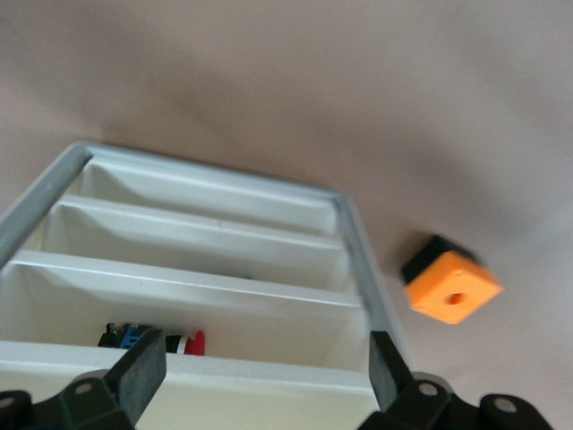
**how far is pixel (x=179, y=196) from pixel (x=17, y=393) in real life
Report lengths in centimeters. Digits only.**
27.4

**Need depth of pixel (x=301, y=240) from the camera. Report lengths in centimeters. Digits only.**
32.0

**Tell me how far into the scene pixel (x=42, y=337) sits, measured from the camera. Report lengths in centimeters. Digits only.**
26.3

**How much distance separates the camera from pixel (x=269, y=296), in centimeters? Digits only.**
26.2

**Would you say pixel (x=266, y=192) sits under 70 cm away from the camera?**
yes

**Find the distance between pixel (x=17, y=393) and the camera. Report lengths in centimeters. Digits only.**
10.0

